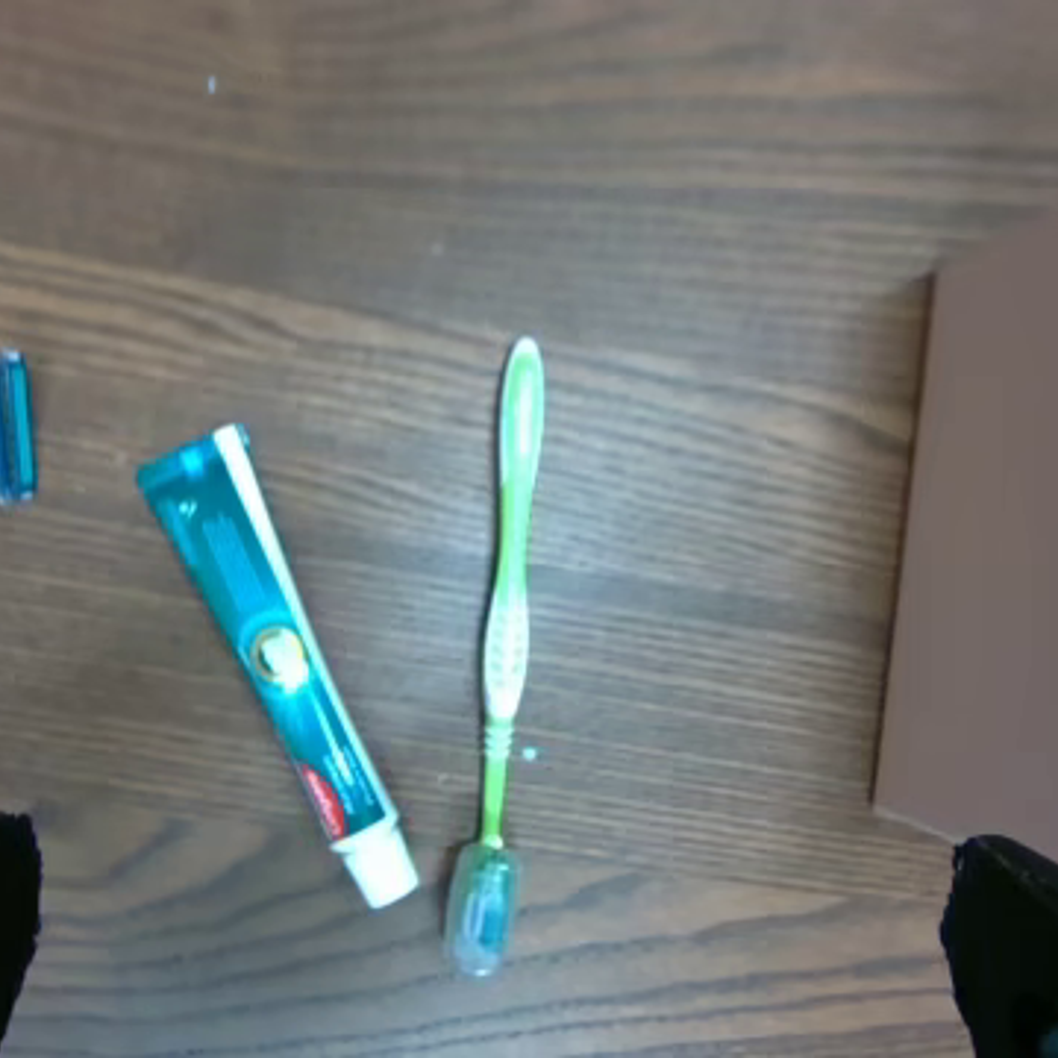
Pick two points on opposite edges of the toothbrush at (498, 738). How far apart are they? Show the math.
Physical size: about 19.2 cm
Edges: (474, 974), (539, 349)
Apparent size = sqrt((539 - 474)^2 + (974 - 349)^2) = 628 px
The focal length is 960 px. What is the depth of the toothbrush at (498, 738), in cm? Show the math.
Distance from the camera = focal length * physical size / apparent size = 960 * 19.2 / 628 = 29.4 cm
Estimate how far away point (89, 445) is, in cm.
28.5
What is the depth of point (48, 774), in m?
0.276
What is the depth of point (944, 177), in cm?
33.3
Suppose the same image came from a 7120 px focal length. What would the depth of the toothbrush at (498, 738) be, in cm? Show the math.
Distance from the camera = focal length * physical size / apparent size = 7120 * 19.2 / 628 = 217.7 cm
